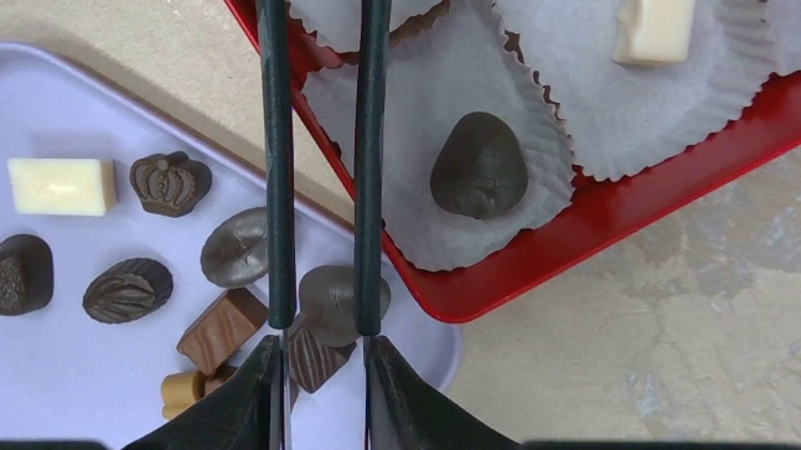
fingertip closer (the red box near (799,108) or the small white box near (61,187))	the small white box
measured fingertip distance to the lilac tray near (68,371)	15.1 centimetres
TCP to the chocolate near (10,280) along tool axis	5.5 centimetres
